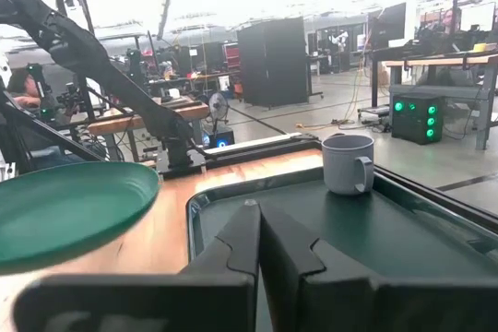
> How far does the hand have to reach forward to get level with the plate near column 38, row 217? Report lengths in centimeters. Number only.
24.5
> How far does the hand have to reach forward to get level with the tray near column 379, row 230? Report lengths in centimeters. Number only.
26.6
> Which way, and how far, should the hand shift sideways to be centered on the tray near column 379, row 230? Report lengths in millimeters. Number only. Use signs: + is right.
200
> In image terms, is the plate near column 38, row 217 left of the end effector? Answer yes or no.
yes
